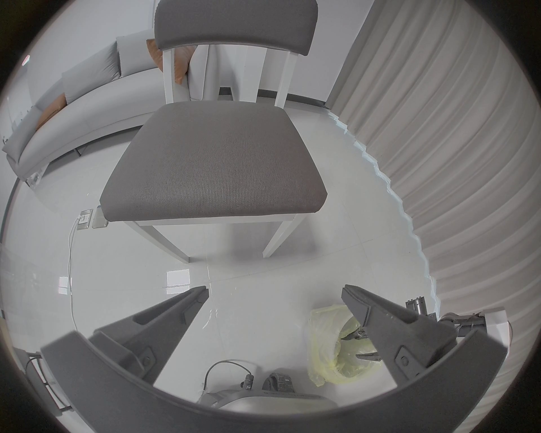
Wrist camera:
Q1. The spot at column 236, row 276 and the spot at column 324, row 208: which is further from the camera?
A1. spot at column 324, row 208

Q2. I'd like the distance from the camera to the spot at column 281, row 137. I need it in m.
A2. 0.283

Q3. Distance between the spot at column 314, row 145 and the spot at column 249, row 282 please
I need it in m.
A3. 1.094

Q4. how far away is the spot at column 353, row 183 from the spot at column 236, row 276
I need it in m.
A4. 0.989

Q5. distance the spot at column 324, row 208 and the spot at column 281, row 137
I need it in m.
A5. 0.607

